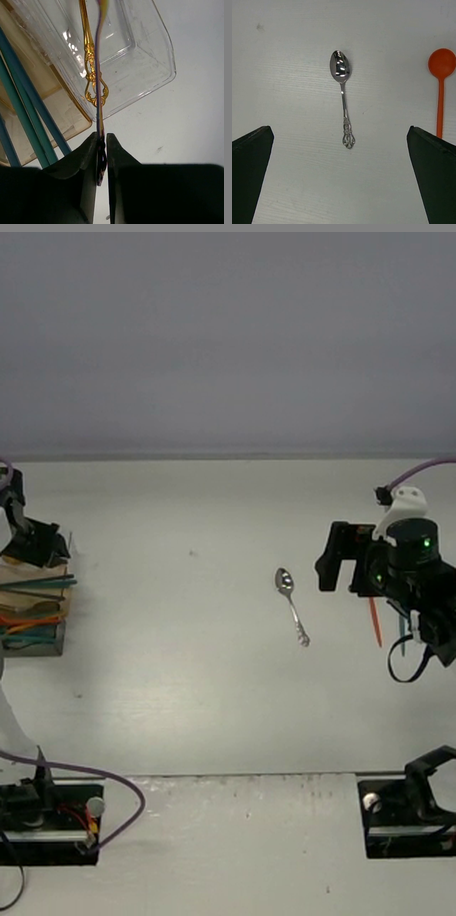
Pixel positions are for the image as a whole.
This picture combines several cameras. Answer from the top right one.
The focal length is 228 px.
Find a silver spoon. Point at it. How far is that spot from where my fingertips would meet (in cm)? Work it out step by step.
Where the fingertips would meet: at (338, 131), depth ≈ 14.9 cm
Silver spoon: at (342, 86), depth ≈ 38.9 cm
Forward = object depth - fingertip depth = 38.9 - 14.9 = 24.0 cm
Right of the fingertips ≈ 0.7 cm
Down from the fingertips ≈ -4.3 cm
Straight-line distance = √(forward² + right² + down²) = √(24.0² + 0.7² + (-4.3)²) = 24.4 cm
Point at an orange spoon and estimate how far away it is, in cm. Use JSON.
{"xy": [440, 86], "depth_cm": 34.8}
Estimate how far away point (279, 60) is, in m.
0.43
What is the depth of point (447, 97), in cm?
34.8
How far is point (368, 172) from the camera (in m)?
0.36
